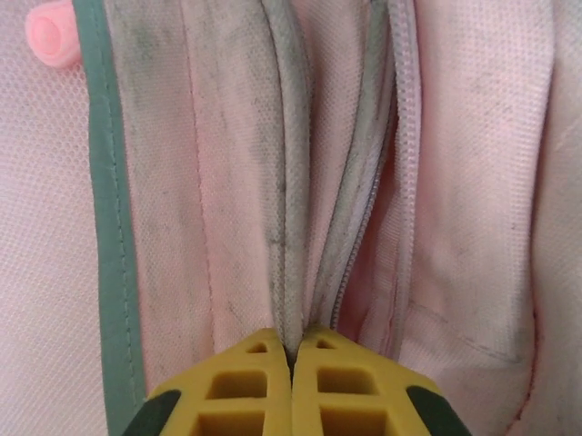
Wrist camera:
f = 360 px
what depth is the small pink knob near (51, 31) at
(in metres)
0.094 m
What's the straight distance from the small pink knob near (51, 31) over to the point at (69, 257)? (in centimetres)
6.4 cm
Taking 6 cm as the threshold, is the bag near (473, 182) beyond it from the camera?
yes
